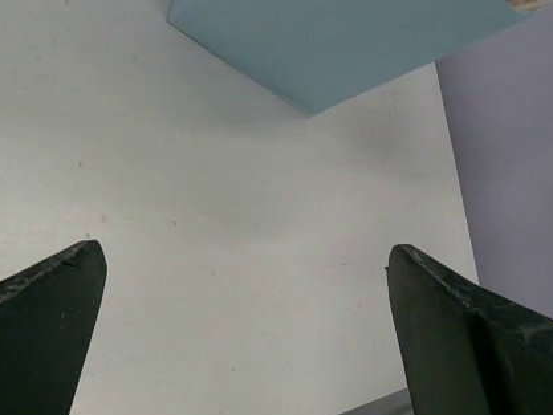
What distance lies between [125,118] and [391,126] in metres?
0.435

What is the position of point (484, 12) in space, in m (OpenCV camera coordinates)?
(0.167, -0.157, 0.417)

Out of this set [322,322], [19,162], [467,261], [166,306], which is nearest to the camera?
[19,162]

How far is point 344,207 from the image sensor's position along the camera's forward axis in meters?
0.632

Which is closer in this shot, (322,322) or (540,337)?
(540,337)

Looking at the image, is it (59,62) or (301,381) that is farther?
(301,381)

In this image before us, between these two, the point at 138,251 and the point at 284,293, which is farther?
the point at 284,293

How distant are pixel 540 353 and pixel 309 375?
0.484m

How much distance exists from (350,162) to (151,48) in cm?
29.6

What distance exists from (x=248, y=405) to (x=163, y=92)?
0.961ft

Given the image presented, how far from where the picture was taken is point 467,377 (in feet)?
0.303

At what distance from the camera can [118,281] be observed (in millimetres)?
402

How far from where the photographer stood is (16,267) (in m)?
0.350

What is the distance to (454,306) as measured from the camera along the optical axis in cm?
9.8

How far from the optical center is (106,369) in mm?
381

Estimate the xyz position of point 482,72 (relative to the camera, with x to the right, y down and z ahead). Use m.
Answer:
(0.360, -0.237, 0.913)

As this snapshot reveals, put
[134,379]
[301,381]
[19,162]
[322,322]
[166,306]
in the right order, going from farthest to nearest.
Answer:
1. [322,322]
2. [301,381]
3. [166,306]
4. [134,379]
5. [19,162]

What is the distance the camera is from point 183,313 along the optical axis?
439 millimetres

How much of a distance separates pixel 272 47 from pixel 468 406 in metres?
0.459

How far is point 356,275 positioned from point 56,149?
372mm

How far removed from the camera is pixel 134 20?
46.3cm

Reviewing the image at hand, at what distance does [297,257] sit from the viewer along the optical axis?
0.554 metres

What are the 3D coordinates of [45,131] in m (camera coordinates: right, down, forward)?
(-0.173, -0.057, 0.383)
